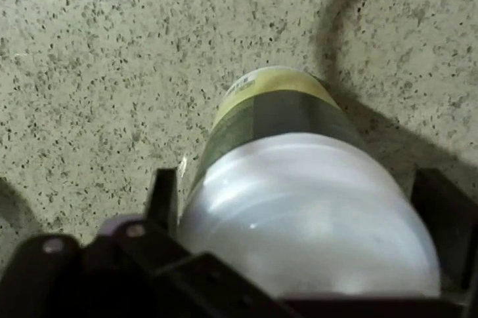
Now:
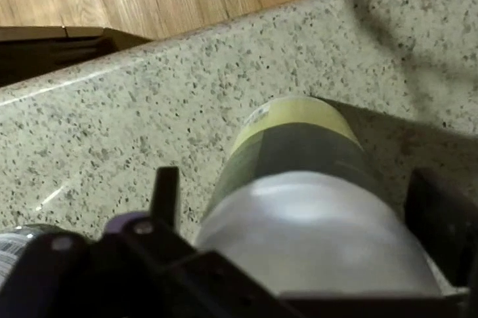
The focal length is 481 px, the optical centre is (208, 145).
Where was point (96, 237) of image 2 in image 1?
out of view
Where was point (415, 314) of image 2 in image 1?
on the gripper
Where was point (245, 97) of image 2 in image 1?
[114, 30]
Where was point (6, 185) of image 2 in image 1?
out of view
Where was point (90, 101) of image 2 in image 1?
out of view
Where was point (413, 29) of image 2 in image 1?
[286, 13]
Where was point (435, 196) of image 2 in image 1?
on the gripper
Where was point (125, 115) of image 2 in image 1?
out of view
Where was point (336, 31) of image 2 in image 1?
out of view
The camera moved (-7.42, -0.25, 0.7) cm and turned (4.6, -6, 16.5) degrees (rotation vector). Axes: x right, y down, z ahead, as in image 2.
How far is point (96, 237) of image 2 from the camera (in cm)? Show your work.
In image 1: out of view, so can't triangulate
Depth by eye: about 38.3 cm
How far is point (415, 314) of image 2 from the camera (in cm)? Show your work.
In image 1: it moves with the camera, so can't triangulate
Depth by eye: about 9.2 cm
